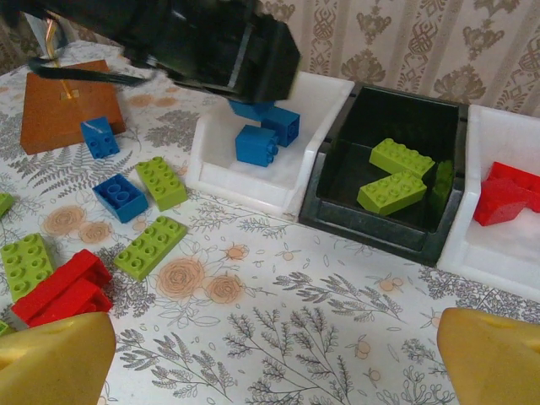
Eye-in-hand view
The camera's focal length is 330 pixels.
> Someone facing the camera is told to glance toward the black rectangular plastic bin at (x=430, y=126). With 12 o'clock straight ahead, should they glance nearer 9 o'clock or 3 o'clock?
9 o'clock
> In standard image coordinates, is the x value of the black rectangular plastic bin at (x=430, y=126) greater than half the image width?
yes
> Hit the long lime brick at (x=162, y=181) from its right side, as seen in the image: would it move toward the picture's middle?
no
